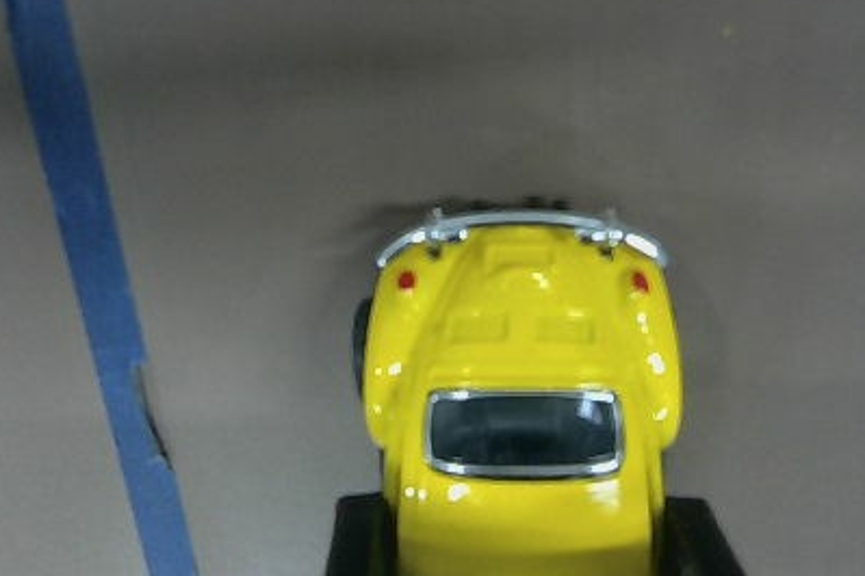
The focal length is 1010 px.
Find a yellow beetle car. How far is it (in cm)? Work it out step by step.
Pixel: (514, 341)
Endpoints: (384, 461), (662, 461)
Size in pixels = 662 − 384 = 278 px
Real size ≈ 3.8 cm
Depth = focal length × real size ÷ size in pixels = 1010 × 3.8 ÷ 278 = 13.8 cm
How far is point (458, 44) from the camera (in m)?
0.147
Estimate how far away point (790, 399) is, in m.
0.165
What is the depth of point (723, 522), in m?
0.177
